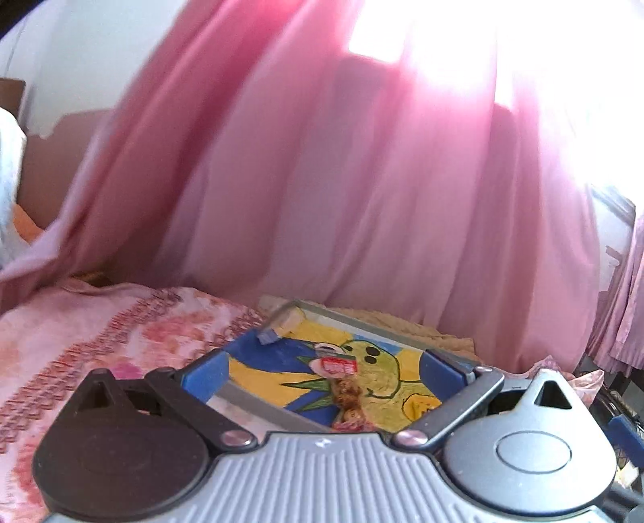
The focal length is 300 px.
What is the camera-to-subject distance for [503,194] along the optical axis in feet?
1.719

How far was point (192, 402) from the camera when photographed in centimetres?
7.3

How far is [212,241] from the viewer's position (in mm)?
525

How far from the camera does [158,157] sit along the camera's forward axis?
429 mm

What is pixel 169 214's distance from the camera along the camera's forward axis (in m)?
0.522

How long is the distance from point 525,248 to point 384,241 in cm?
28.0

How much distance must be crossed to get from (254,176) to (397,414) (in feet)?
1.439

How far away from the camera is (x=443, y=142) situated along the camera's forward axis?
46.5 centimetres

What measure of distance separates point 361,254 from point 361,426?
13.82 inches

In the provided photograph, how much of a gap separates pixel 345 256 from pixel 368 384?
0.265 m

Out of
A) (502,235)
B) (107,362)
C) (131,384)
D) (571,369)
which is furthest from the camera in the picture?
(502,235)

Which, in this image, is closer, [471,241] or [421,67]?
[421,67]

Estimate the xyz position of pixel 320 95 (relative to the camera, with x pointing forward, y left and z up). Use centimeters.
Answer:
(49.1, 0.7, 35.1)

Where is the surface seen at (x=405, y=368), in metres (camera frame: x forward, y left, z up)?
(0.459, -0.130, -0.144)

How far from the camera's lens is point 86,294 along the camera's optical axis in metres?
0.411

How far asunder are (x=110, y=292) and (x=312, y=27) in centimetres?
58.6

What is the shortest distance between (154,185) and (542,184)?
674 millimetres

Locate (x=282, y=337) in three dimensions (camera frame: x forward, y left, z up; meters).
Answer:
(0.463, 0.066, -0.091)

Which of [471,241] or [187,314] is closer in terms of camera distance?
[187,314]

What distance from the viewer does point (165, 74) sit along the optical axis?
321 millimetres

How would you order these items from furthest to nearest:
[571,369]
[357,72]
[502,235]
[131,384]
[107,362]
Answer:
[502,235], [357,72], [571,369], [107,362], [131,384]

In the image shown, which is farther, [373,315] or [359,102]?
[373,315]

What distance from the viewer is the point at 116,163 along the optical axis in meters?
0.357
